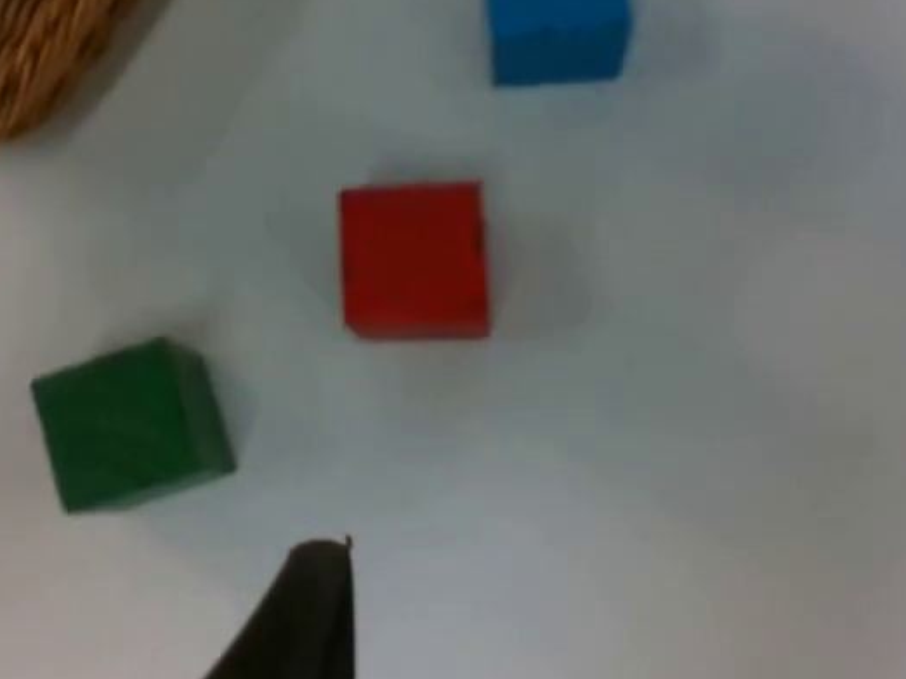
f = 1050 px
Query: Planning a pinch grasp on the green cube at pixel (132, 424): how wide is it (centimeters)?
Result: 6.1
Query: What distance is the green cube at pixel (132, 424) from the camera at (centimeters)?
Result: 35.6
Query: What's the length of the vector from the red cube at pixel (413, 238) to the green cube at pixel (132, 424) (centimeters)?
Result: 11.3
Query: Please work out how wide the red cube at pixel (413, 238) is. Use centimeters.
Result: 4.8
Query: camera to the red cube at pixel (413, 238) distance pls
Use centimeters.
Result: 35.8
